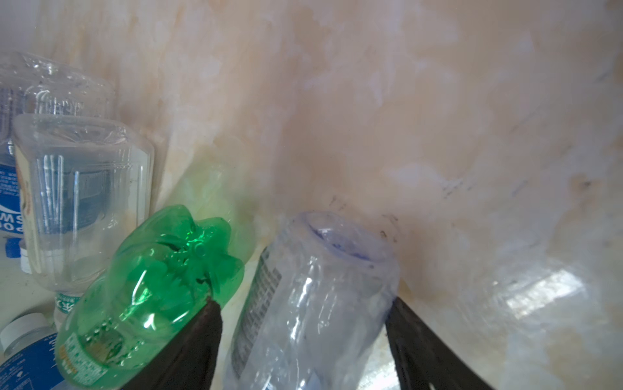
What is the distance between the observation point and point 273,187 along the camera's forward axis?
131mm

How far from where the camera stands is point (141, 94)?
0.18 metres

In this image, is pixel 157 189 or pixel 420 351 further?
pixel 157 189

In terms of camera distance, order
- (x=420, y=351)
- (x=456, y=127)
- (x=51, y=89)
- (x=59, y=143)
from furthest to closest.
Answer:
(x=51, y=89) > (x=59, y=143) > (x=456, y=127) > (x=420, y=351)

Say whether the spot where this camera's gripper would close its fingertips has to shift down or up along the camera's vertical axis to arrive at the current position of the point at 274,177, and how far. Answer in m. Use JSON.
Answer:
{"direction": "up", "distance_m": 0.055}

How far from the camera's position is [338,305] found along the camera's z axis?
0.222 feet

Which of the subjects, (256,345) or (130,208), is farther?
(130,208)

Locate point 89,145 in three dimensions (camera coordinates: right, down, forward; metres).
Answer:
(-0.125, -0.022, 0.127)

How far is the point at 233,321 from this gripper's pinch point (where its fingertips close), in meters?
0.08

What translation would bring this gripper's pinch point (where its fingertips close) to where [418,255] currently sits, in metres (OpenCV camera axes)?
(0.054, -0.020, 0.006)

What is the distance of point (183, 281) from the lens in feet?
0.34

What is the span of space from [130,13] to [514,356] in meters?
0.32

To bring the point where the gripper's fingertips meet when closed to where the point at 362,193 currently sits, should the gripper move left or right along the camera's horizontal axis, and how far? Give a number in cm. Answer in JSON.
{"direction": "right", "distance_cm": 3.1}

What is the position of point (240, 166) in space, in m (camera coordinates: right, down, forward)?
(-0.040, -0.011, 0.140)

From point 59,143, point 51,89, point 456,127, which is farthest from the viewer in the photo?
point 51,89

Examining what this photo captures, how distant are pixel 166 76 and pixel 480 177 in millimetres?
207

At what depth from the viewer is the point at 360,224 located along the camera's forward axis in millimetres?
111

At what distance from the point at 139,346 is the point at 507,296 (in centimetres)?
16.9

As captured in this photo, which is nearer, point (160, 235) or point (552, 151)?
point (552, 151)

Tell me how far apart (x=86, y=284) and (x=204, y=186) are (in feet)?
0.35

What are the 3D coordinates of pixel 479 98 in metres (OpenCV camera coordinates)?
(0.073, -0.033, 0.090)

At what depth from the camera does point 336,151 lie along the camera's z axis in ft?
0.38

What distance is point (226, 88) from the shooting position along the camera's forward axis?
14.4cm

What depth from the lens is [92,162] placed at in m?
0.13

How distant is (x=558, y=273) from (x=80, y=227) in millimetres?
237

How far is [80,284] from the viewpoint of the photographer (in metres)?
0.15

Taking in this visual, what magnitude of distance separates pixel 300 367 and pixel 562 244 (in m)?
0.10
